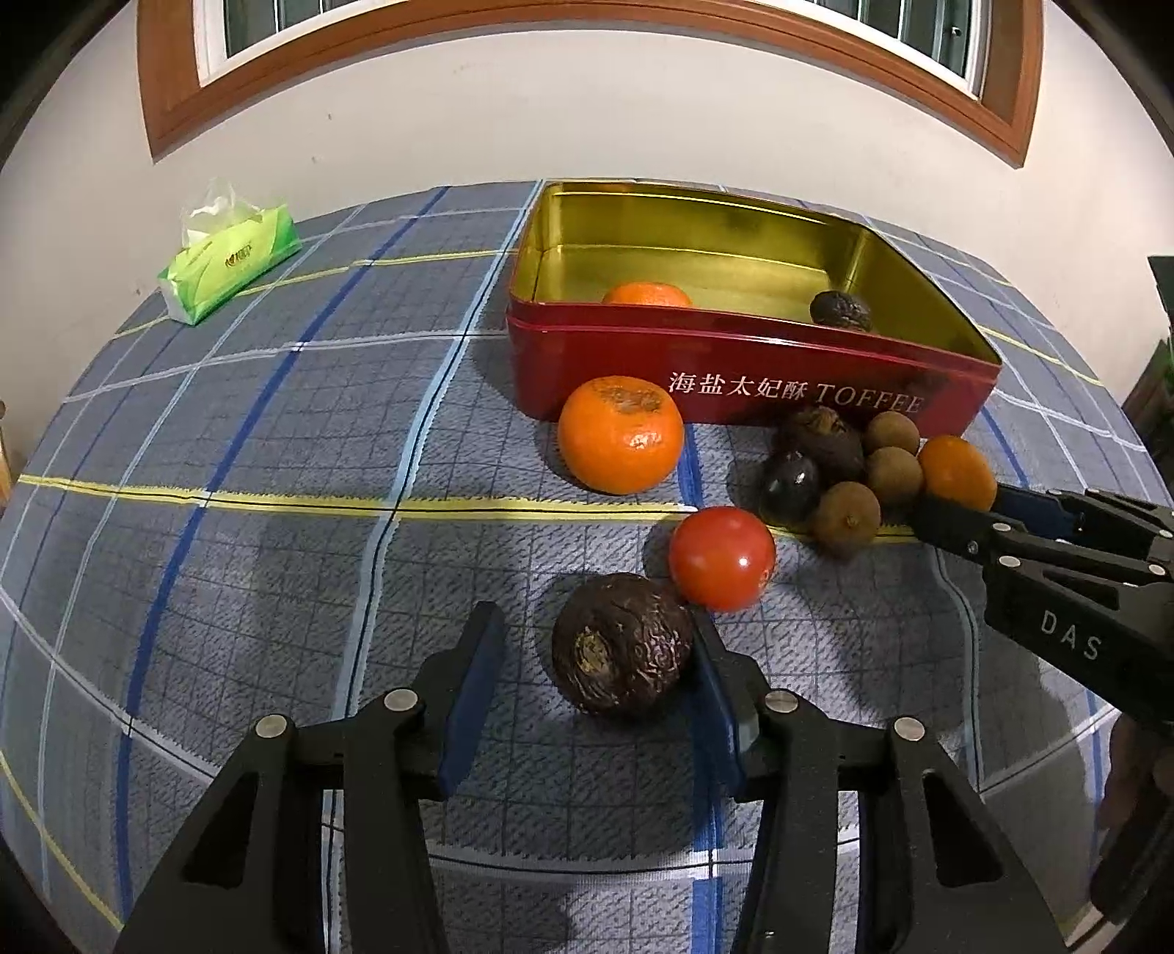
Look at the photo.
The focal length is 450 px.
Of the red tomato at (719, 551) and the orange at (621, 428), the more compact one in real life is the red tomato.
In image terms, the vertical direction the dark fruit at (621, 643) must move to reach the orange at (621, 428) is up.
